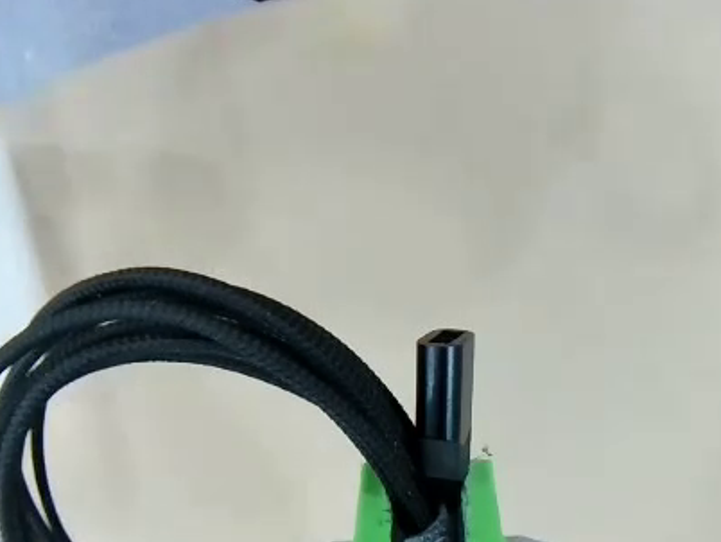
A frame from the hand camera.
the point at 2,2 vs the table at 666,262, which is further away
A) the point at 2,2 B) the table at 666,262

A

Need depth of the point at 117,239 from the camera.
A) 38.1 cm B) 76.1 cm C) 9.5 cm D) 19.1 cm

A

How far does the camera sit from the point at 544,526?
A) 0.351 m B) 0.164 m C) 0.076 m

A

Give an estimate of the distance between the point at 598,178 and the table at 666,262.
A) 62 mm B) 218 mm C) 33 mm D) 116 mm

A

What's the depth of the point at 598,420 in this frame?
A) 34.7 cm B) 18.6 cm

A

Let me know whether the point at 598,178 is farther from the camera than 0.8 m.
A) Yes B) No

B

